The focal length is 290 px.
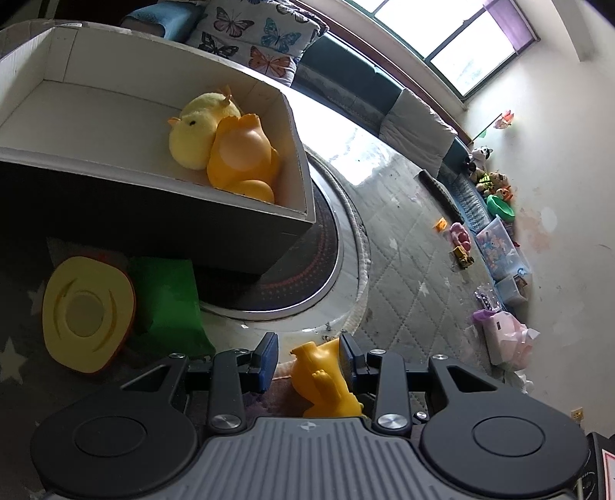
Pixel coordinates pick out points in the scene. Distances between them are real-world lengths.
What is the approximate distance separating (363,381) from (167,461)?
0.238 ft

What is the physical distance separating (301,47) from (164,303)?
1.600 meters

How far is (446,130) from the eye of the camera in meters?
1.735

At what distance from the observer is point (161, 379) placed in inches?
3.02

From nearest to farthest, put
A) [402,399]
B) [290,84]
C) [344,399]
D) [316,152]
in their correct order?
[402,399]
[344,399]
[316,152]
[290,84]

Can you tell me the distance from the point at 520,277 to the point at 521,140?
47.56 inches

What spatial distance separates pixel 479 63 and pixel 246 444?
331.4 centimetres

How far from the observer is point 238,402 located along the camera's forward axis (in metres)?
0.067

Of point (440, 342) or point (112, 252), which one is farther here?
point (440, 342)

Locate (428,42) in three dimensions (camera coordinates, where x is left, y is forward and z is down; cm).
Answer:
(-110.5, 185.7, -212.1)

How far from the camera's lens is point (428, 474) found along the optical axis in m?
0.043

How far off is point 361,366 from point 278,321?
0.114 metres

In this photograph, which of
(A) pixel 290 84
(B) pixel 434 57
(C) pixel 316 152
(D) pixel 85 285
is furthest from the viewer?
(B) pixel 434 57

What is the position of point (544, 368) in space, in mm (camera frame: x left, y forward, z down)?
(-1521, 1305, 635)

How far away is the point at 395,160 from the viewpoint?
0.572 m

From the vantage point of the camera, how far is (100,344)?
0.102 m

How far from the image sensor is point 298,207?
0.613 ft

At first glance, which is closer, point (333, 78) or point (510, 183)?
point (333, 78)

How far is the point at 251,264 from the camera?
0.666ft

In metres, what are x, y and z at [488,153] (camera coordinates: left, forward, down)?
(-1.576, 2.016, -1.028)

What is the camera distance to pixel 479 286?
1.559 ft

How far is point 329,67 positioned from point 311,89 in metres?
0.193

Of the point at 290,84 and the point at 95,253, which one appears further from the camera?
the point at 290,84
